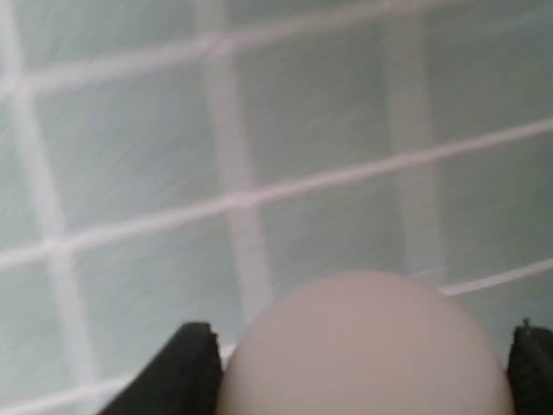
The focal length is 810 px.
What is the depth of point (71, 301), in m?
0.223
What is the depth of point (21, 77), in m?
0.210
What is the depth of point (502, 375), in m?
0.111
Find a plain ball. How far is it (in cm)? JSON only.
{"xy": [367, 404], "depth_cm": 10.1}
